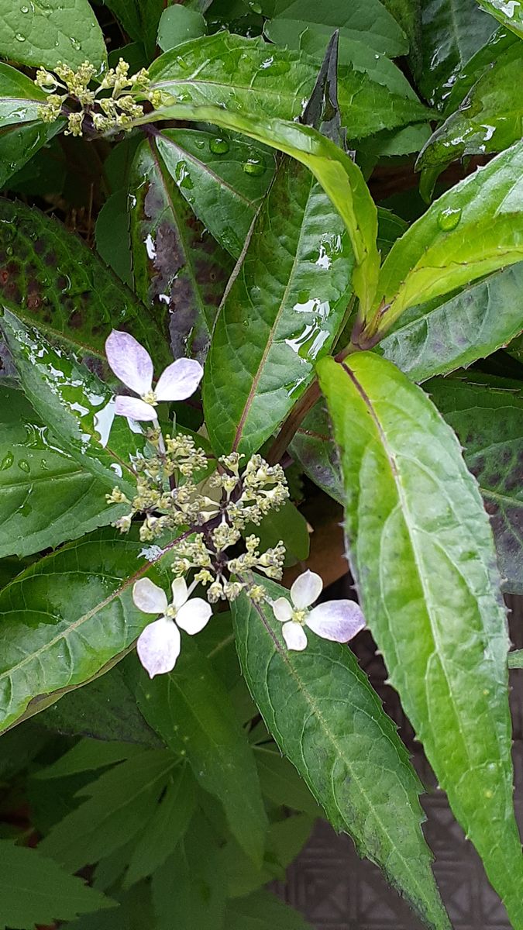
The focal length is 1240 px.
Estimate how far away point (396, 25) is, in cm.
36.5
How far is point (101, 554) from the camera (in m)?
0.328
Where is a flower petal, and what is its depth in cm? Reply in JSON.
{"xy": [129, 361], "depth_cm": 31.3}
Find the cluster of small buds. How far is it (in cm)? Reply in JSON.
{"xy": [91, 98], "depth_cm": 32.6}
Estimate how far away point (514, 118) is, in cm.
34.4
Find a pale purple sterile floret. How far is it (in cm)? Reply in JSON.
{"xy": [167, 624], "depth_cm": 30.4}
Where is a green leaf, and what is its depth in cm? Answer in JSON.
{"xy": [278, 311], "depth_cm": 31.3}
